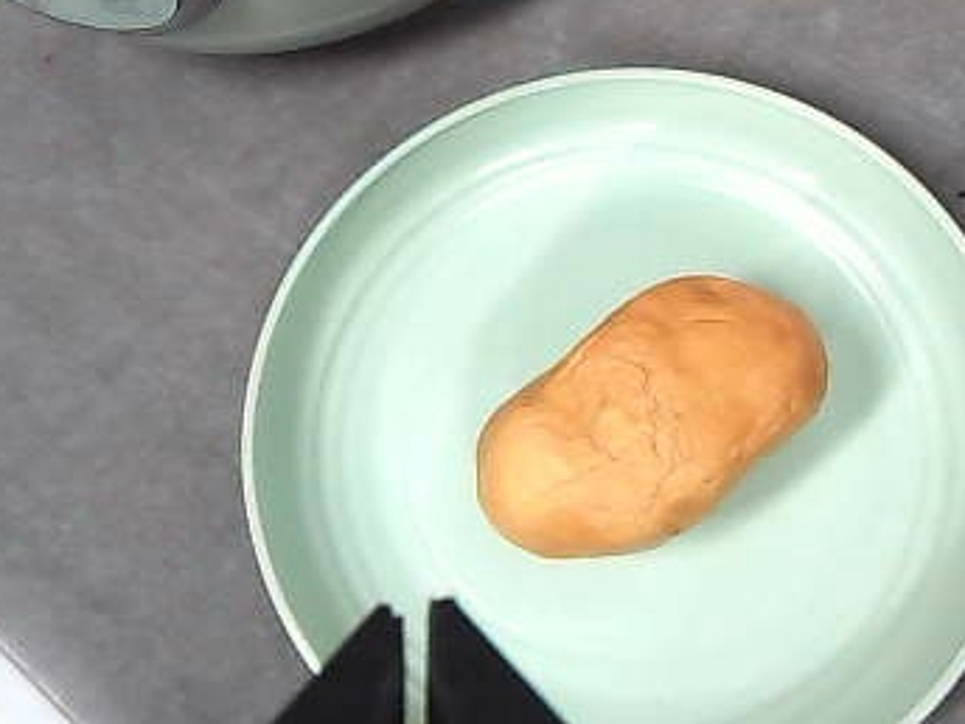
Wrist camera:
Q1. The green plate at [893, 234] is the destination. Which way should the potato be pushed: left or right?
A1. Right

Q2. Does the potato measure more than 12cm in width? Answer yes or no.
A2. No

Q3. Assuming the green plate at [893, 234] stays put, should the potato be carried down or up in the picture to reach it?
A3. Up

